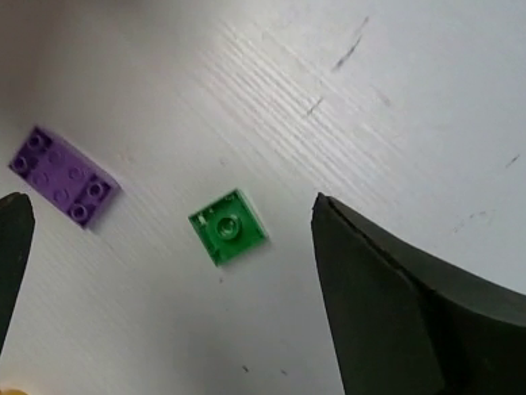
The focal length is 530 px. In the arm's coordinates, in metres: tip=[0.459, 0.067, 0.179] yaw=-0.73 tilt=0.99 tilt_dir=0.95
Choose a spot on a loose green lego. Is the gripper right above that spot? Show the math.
Loose green lego: at (229, 229)
Where the gripper would land: (231, 204)
Error right in the picture ~ -0.002 m
Error up in the picture ~ -0.015 m
Picture right, in the arm's axes = (cos(yaw), sin(yaw)) = (cos(-0.73), sin(-0.73)) = (0.745, -0.667)
Picture up, in the arm's axes = (-sin(yaw), cos(yaw)) = (0.667, 0.745)
Move = error right * picture right + error up * picture up = -0.002 * (0.745, -0.667) + (-0.015) * (0.667, 0.745) = (-0.011, -0.010) m
New position = tip + move = (0.459, 0.067) + (-0.011, -0.010) = (0.448, 0.057) m
Length of the move = sqrt((-0.011)**2 + (-0.010)**2) = 0.015 m
Lined up (within 0.02 m)? 0.015 < 0.02, so yes
